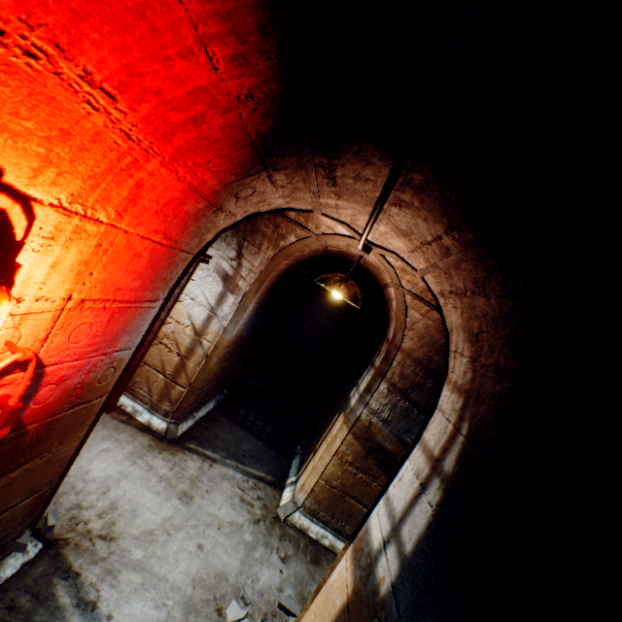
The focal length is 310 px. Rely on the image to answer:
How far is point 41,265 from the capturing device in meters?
1.02

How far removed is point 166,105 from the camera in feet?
3.02

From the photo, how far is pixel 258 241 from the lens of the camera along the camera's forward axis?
359 centimetres

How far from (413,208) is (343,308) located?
6298 mm

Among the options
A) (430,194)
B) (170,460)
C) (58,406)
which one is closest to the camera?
(430,194)

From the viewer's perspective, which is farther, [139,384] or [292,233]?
[139,384]

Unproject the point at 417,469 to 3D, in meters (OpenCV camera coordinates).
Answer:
(0.55, 0.82, 1.61)

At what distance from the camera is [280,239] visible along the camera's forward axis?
3.47 metres

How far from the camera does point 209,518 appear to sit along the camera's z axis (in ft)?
10.1

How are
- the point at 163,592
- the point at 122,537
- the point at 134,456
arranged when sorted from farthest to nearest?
the point at 134,456 > the point at 122,537 > the point at 163,592

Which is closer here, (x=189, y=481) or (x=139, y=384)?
(x=189, y=481)

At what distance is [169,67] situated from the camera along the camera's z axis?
0.81 m

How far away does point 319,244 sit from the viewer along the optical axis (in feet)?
11.3

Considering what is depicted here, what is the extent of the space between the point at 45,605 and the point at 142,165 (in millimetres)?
2621

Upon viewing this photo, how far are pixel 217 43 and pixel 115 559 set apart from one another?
3180 millimetres

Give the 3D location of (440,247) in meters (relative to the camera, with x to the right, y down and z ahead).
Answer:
(0.67, -0.33, 1.62)

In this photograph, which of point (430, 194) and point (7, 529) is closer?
point (430, 194)

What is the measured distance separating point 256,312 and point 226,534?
2.53 m

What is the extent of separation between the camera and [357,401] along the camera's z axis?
3717 millimetres

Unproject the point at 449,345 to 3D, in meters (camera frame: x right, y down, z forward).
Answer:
(0.83, 0.21, 1.87)

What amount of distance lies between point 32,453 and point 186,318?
2.32 metres

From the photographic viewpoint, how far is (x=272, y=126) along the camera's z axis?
3.80ft

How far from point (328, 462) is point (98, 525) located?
88.8 inches
